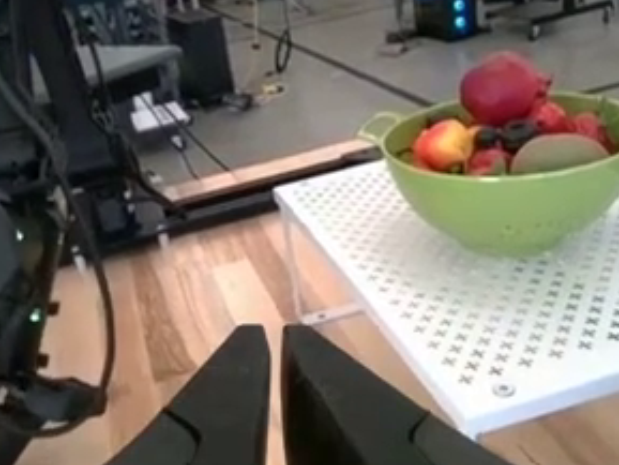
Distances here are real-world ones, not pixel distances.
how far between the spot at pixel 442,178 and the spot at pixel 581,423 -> 0.233 m
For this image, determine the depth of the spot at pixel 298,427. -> 0.093 m
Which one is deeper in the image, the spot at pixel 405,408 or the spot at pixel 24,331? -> The spot at pixel 24,331
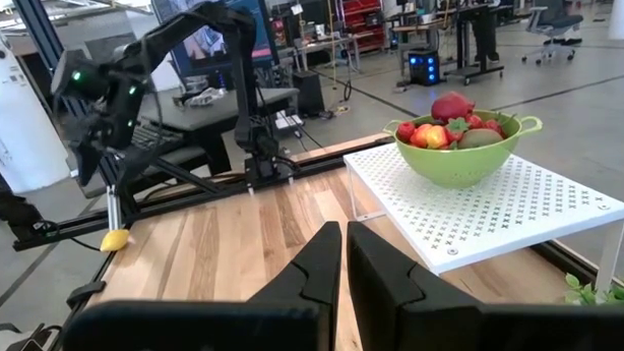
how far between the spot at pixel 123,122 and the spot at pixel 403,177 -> 0.486 m
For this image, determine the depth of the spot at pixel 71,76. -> 0.524 m
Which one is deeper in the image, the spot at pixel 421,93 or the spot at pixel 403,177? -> The spot at pixel 421,93
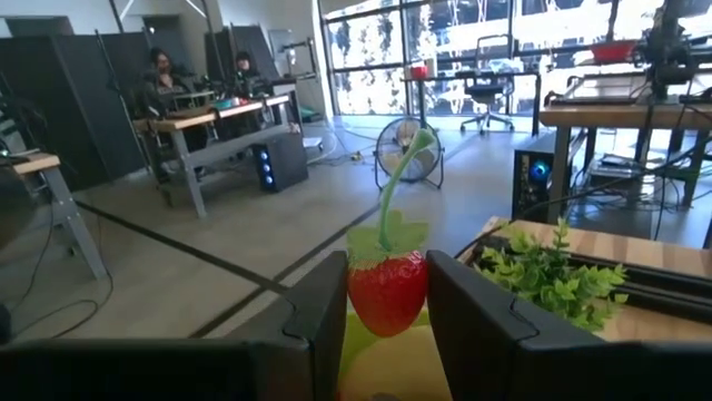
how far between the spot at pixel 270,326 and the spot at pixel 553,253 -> 0.336 m
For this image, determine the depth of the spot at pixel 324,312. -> 0.067 m
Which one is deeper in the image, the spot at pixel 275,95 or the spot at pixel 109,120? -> The spot at pixel 109,120
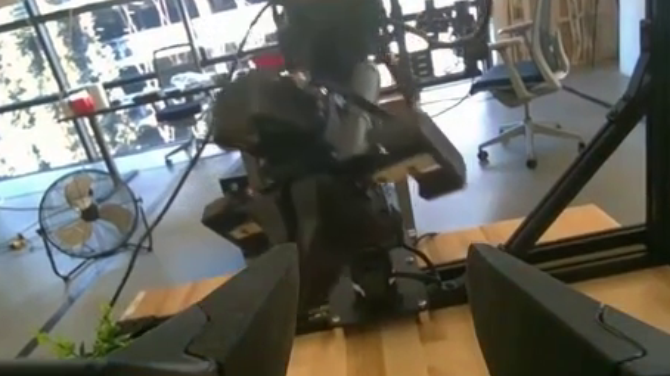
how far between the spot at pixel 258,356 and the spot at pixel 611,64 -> 4.873 m
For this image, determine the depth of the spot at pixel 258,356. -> 0.072 m
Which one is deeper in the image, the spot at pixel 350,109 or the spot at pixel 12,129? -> The spot at pixel 12,129
